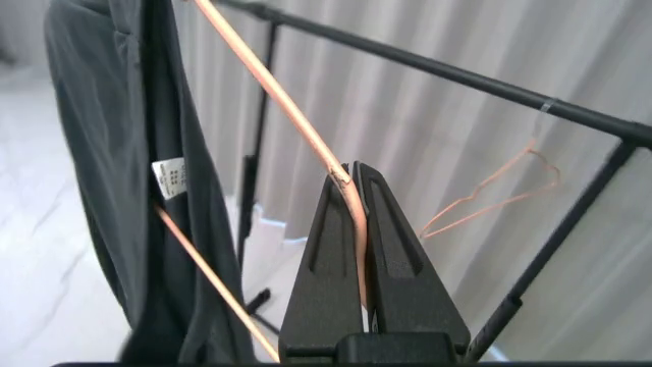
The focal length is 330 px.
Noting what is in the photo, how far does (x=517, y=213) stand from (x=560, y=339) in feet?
1.68

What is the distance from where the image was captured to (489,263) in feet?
4.01

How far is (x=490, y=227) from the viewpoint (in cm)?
116.8

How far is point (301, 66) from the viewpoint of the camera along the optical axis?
4.571 ft

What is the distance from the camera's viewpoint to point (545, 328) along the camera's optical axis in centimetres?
119.3

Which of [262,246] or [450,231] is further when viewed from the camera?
[262,246]

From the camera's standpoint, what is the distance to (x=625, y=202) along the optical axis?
95.3 cm

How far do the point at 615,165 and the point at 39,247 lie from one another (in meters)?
1.90

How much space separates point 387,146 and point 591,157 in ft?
2.12

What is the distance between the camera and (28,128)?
2.08 meters

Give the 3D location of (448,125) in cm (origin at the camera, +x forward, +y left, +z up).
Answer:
(115.8, -45.2, 19.7)

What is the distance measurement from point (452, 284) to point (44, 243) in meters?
1.75

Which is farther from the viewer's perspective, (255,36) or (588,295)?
(255,36)

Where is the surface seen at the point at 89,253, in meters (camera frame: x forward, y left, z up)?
(1.408, 1.001, -0.311)

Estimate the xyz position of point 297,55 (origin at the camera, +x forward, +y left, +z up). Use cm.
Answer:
(138.2, 9.7, 52.9)

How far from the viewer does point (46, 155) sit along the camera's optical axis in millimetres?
1904

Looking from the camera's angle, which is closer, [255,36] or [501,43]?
[501,43]

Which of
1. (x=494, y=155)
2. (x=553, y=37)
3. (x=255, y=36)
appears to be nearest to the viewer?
(x=553, y=37)

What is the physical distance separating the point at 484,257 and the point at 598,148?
51.0cm

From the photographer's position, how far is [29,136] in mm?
2022

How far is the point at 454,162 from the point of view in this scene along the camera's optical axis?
118.7 cm

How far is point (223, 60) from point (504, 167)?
4.299 ft

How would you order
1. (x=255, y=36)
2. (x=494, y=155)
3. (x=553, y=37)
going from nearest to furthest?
(x=553, y=37) < (x=494, y=155) < (x=255, y=36)
